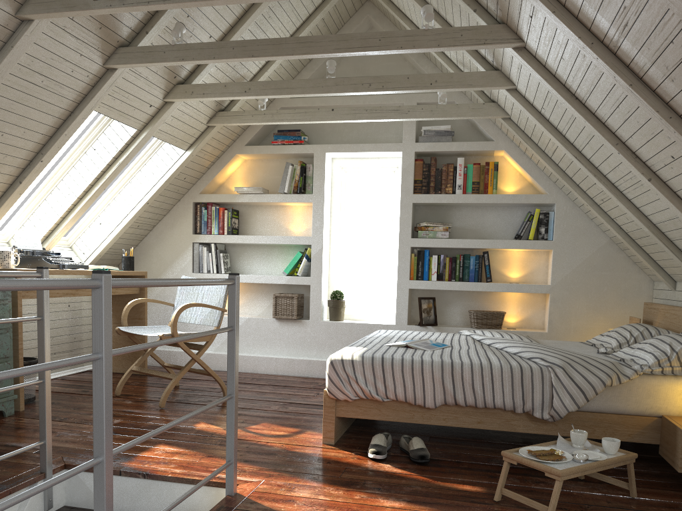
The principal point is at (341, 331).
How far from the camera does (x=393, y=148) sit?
4.46 meters

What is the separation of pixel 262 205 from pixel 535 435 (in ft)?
9.71

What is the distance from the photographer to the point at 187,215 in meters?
4.89

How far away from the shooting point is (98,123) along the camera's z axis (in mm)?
3717

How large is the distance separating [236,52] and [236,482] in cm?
207

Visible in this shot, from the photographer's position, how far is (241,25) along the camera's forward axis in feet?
11.6

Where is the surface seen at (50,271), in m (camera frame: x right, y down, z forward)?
(-1.73, -0.36, 3.50)

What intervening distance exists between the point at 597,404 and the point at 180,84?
3.02 meters

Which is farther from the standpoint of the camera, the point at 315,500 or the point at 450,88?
the point at 450,88

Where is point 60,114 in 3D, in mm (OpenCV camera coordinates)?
(-1496, -1159, 3128)

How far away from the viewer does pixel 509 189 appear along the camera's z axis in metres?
4.49

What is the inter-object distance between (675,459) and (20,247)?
376 centimetres

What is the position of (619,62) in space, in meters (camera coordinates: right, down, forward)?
(0.96, -0.93, 2.02)

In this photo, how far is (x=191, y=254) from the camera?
16.1 ft

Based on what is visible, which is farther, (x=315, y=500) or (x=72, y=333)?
(x=72, y=333)

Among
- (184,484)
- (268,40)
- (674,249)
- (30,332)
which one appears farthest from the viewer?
(30,332)

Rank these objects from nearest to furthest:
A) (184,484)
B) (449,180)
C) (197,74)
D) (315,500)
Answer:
(315,500)
(184,484)
(197,74)
(449,180)

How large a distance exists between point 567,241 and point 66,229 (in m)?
3.51

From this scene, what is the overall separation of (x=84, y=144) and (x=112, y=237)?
0.91 m

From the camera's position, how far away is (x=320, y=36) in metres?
2.79

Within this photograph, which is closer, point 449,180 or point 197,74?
point 197,74

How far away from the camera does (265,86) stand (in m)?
3.48

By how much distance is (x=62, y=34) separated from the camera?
2.72 metres
